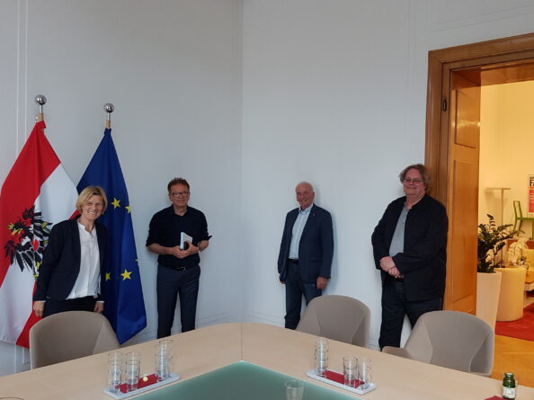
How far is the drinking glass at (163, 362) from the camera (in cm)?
239.4
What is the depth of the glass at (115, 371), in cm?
222.4
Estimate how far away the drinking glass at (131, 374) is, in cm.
223.8
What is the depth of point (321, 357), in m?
2.229
